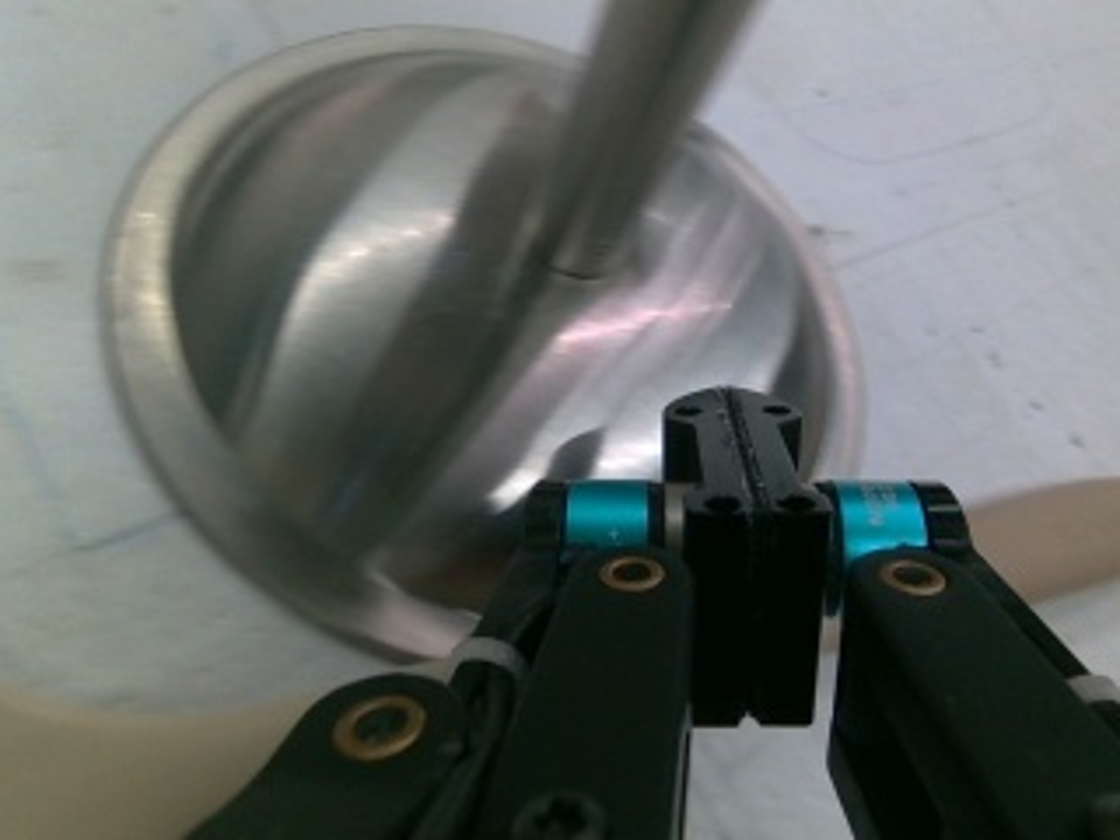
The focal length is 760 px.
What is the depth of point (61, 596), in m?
0.104
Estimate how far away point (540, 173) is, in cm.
16.2
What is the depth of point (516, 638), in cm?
6.8
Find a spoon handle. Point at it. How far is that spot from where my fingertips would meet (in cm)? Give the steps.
Where the fingertips would meet: at (716, 469), depth ≈ 11.4 cm
Spoon handle: at (1083, 519), depth ≈ 17.8 cm
Ahead = object depth − fingertip depth = 17.8 − 11.4 = 6.4 cm
Right of the fingertips ≈ 9.2 cm
Down from the fingertips ≈ 1.6 cm
Distance = √(ahead² + right² + down²) = √(6.4² + 9.2² + 1.6²) = 11.3 cm
